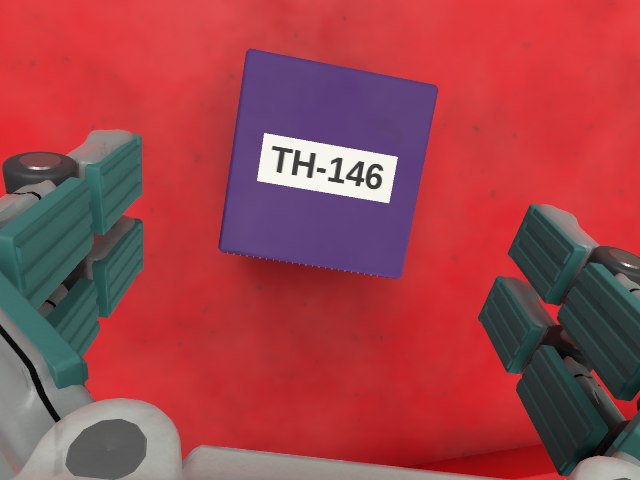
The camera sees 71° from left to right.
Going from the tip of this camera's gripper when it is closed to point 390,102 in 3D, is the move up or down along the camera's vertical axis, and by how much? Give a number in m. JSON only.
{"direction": "up", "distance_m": 0.057}

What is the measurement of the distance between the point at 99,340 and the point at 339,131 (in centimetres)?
19.7

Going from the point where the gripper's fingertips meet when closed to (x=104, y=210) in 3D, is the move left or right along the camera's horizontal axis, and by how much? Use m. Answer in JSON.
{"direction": "left", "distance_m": 0.058}

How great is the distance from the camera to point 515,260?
5.78 inches

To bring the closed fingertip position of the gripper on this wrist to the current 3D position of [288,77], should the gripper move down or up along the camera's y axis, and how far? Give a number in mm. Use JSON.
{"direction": "up", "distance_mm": 66}

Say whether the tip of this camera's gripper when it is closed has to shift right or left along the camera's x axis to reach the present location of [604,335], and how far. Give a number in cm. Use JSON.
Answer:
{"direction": "right", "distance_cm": 6.2}

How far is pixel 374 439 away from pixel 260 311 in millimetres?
115

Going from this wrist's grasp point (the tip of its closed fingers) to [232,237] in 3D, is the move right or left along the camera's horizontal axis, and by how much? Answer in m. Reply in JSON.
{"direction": "left", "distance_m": 0.040}

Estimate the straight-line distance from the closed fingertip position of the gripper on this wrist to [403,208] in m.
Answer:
0.060

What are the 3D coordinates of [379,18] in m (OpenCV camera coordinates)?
(0.034, -0.128, 0.262)

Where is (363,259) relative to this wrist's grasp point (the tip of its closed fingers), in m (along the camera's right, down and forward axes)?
(0.016, 0.010, 0.050)

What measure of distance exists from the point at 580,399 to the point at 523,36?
0.232 meters

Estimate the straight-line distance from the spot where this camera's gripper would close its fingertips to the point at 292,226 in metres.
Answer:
0.048

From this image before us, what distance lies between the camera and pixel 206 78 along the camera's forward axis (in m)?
0.259

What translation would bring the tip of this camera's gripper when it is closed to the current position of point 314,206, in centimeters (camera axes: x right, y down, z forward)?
(-0.5, -1.3, 4.5)

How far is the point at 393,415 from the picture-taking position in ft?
0.972

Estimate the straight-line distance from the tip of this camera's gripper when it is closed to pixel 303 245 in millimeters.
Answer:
48

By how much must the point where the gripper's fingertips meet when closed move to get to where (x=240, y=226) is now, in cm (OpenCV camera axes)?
(-3.7, -0.5, 4.4)

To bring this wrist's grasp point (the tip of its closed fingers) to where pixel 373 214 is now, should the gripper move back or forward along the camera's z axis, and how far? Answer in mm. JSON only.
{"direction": "forward", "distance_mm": 47}

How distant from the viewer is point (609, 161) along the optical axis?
0.930ft
